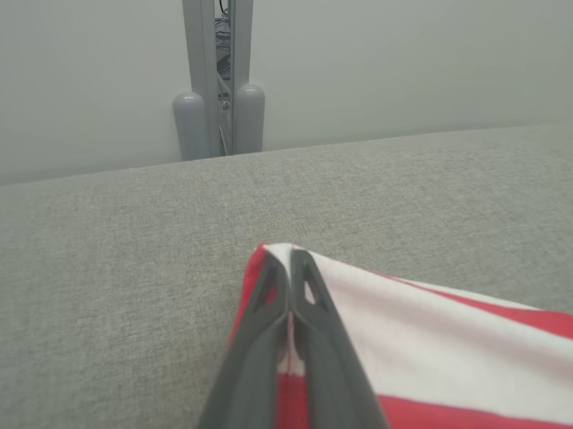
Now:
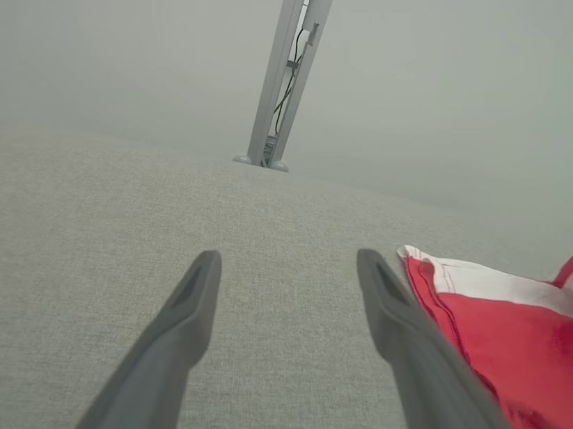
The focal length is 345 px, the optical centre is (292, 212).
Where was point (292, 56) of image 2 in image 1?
out of view
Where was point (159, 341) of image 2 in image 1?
on the gripper
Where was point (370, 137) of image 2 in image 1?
[389, 14]
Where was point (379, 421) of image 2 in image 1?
out of view
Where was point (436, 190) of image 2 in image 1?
[487, 73]
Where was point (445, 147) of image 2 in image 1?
[506, 4]
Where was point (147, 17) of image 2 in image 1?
out of view
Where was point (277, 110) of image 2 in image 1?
[221, 6]
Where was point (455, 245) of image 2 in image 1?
out of view
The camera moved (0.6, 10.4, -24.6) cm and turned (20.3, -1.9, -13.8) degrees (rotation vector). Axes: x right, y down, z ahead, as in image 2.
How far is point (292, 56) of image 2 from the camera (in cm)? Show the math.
Same point in image 1: out of view, so can't triangulate
Estimated depth ≈ 59.5 cm
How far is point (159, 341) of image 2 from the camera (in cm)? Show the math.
Same point in image 1: it moves with the camera, so can't triangulate
Estimated depth ≈ 7.4 cm
